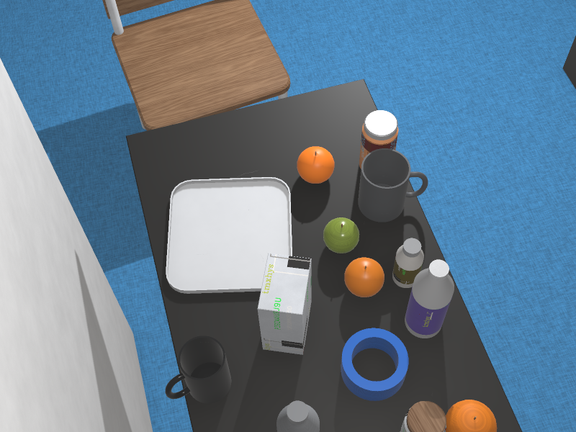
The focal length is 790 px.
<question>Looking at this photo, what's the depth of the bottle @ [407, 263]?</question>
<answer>1.33 m</answer>
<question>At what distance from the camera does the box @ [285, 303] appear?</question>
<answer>1.20 m</answer>
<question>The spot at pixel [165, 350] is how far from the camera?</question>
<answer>2.33 m</answer>
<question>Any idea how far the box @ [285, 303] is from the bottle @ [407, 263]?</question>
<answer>0.24 m</answer>
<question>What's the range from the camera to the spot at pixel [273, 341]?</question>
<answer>1.30 m</answer>
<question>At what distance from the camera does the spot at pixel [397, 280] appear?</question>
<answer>1.39 m</answer>
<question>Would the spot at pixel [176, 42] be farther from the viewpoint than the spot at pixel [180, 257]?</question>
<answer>yes</answer>
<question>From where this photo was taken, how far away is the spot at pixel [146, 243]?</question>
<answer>2.52 m</answer>
